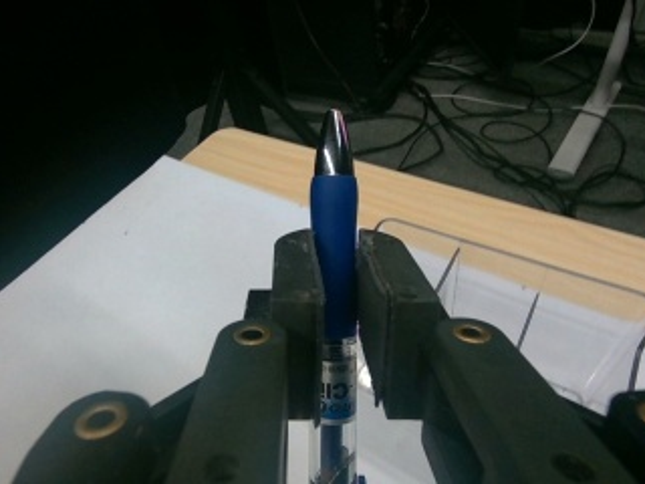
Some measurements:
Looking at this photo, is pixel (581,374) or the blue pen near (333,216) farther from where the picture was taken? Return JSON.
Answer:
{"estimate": "pixel (581,374)"}
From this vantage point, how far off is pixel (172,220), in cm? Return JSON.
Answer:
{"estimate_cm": 42.7}
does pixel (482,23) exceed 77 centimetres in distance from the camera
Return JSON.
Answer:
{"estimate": true}
